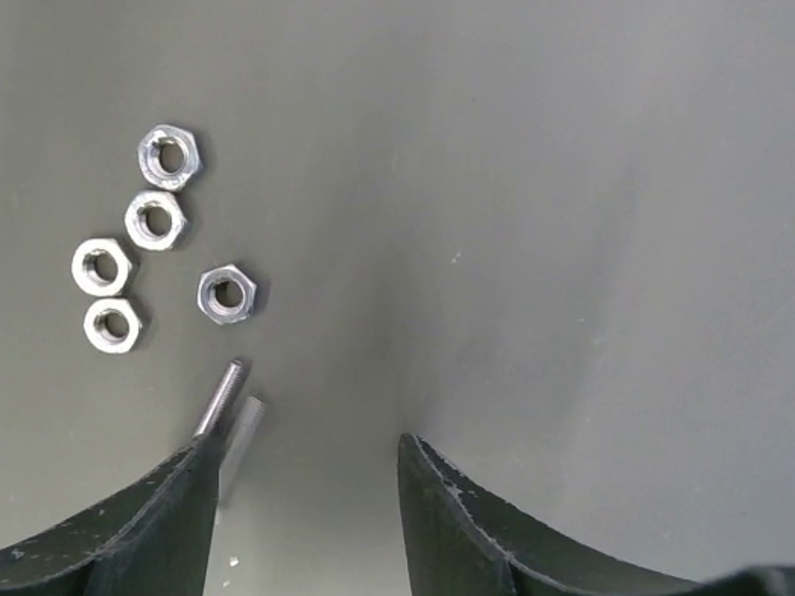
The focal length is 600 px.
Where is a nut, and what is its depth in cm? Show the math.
Pixel: (225, 275)
Edge pixels: (227, 265), (227, 324)
Size in the image = 324 − 265 = 59 px
Actual size ≈ 1.4 cm
Distance = focal length × actual size / size in the image = 600 × 1.4 / 59 = 14.2 cm
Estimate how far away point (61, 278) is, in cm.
14.6
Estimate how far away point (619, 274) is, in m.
0.139
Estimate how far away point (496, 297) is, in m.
0.142
